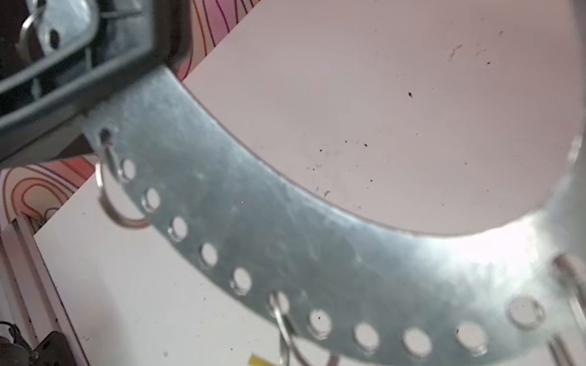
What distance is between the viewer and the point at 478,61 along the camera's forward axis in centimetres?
50.6

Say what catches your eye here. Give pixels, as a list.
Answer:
- stiff keyring (364, 265)

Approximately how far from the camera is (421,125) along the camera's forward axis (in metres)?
0.496

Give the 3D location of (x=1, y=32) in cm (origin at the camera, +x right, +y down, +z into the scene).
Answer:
(-7.2, -3.5, 11.4)

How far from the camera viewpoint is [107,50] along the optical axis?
8.8 cm

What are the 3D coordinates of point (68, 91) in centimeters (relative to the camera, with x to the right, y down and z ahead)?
(-4.3, -1.7, 9.0)

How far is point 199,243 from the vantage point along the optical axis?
0.089m

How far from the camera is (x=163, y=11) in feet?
0.272

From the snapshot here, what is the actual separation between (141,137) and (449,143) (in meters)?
0.423

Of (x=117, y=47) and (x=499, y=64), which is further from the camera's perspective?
(x=499, y=64)

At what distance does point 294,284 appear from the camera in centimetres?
8.1

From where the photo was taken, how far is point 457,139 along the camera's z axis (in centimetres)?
47.2

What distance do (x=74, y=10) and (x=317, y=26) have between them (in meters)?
0.563

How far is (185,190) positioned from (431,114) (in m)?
0.445

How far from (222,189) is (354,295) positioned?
2.9cm

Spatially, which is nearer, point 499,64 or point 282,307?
point 282,307

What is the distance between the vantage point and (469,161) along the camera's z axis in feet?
1.499
